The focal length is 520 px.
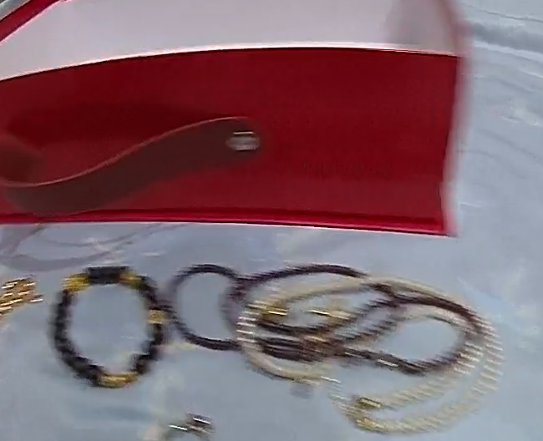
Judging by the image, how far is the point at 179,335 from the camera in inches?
8.26

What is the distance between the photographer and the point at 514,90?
364mm

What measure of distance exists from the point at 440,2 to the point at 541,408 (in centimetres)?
23.1

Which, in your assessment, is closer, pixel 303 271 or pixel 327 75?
pixel 327 75

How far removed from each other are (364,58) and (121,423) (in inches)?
6.71

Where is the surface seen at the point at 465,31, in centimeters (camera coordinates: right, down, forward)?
(17.5, -18.3, 43.6)

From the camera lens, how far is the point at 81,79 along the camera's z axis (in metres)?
0.223

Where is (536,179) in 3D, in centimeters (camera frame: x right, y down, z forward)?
(15.4, -3.1, 27.7)

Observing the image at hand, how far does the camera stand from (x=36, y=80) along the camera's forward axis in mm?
226

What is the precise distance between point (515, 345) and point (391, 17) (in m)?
0.313

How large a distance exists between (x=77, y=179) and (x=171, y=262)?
61 millimetres

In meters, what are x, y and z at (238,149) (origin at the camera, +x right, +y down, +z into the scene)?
(-0.015, -0.033, 0.236)

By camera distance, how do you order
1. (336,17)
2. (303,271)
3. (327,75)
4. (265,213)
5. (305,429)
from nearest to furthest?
(305,429) → (327,75) → (303,271) → (265,213) → (336,17)

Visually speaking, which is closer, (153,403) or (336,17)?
(153,403)

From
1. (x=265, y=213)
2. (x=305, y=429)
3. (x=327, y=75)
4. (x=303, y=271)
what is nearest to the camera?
(x=305, y=429)

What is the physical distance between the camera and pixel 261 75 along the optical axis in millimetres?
212

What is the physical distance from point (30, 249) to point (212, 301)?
4.72 inches

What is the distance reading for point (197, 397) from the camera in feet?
0.609

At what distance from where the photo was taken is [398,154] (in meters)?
0.227

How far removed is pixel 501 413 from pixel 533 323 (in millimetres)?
49

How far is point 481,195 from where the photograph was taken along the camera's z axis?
0.267m

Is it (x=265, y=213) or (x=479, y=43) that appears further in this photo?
(x=479, y=43)

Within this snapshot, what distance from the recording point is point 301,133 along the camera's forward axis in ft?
0.749
